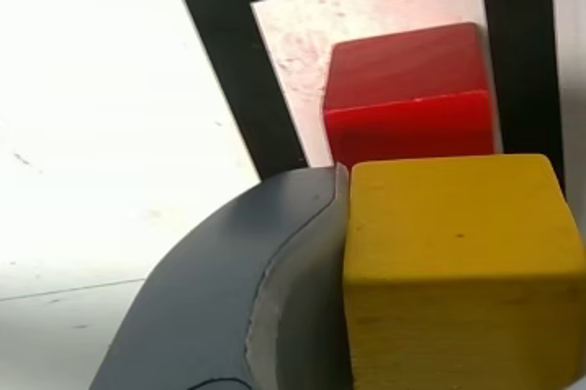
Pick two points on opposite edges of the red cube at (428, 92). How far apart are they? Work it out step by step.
Real span ≈ 3.9 cm
Endpoints: (323, 102), (488, 87)
Span in pixels = √((488 - 323)² + (102 - 87)²) = 166 px
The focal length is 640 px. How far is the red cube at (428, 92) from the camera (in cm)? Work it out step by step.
Distance = focal length × real span / span in pixels = 640 × 3.9 / 166 = 15.0 cm
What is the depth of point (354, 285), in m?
0.102
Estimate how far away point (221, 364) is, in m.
0.077
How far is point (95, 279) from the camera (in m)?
0.250
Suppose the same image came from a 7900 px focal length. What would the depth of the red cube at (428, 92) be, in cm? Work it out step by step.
Distance = focal length × real span / span in pixels = 7900 × 3.9 / 166 = 185.6 cm
